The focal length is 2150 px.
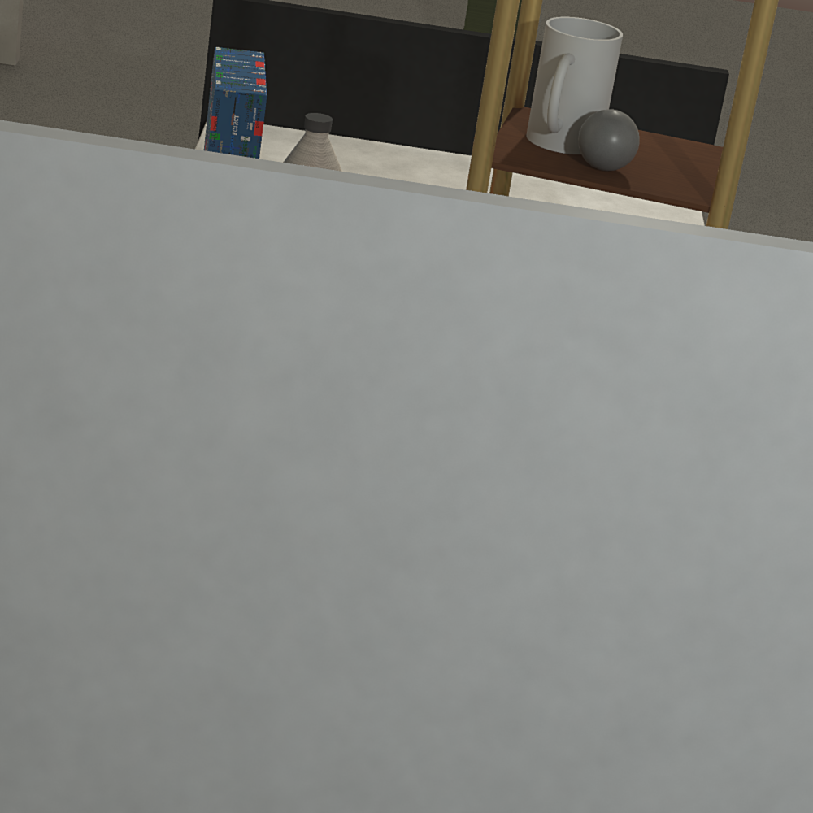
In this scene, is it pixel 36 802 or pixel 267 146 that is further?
pixel 267 146

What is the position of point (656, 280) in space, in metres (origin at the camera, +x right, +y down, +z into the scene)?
(0.161, -0.081, 1.385)

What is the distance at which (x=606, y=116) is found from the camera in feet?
6.489

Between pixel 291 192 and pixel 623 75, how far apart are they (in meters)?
1.579

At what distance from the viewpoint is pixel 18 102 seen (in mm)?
4733

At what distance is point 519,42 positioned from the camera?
2.117 meters

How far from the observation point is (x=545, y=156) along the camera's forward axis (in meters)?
2.020

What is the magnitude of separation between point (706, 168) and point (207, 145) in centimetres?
63.1

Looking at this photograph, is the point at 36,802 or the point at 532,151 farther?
the point at 532,151

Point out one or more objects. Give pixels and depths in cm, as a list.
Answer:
- ball [608, 140]: 197.0 cm

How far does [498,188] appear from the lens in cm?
218.0

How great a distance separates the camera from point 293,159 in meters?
2.366

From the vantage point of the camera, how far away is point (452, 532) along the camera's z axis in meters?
1.470

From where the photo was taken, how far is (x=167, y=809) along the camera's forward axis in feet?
5.179

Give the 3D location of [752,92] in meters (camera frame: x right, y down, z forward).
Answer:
(0.305, -0.277, 1.899)

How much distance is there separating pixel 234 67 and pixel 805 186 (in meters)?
2.782

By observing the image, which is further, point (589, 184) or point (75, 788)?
point (589, 184)

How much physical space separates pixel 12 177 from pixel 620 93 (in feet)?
5.343
